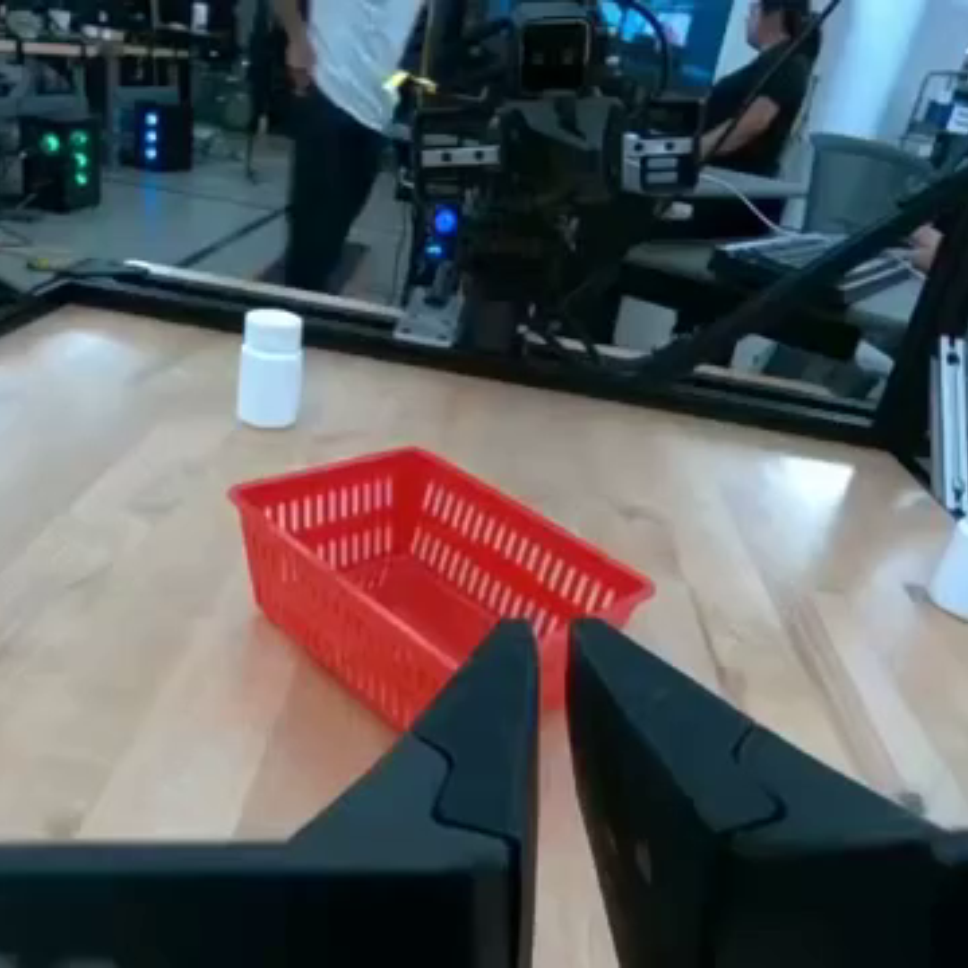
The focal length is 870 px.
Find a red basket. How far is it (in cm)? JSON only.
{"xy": [399, 555], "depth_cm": 44.7}
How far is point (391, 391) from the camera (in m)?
0.666
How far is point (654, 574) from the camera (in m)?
0.482
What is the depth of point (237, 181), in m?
4.893
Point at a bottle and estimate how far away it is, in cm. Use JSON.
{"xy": [270, 380], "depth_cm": 56.0}
